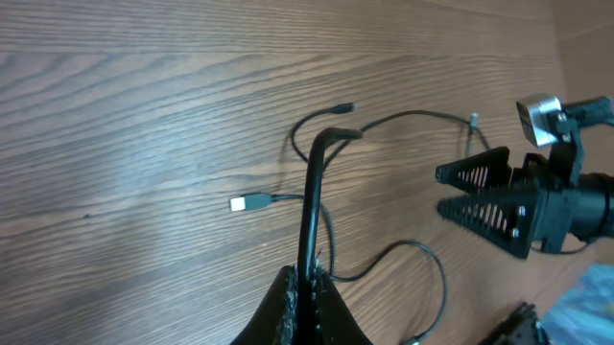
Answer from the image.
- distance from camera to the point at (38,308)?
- About 23.0 cm.
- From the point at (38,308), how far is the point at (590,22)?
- That's roughly 112.7 cm.
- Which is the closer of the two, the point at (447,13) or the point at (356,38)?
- It looks like the point at (356,38) is nearer.
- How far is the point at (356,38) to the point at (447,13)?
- About 23.8 cm.
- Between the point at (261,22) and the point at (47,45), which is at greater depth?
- The point at (261,22) is further away.
